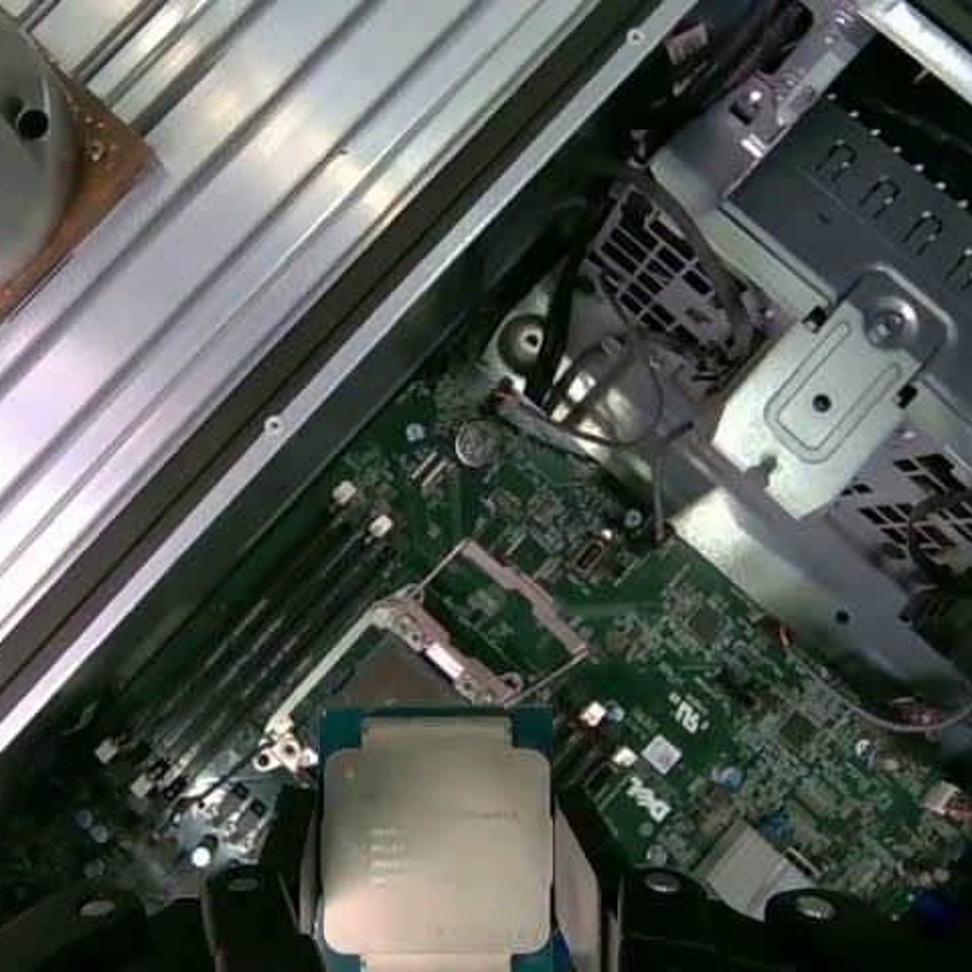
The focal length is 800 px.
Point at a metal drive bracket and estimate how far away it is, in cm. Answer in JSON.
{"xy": [825, 399], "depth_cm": 26.4}
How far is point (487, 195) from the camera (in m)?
0.202
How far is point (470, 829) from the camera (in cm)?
14.3
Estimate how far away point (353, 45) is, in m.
0.387
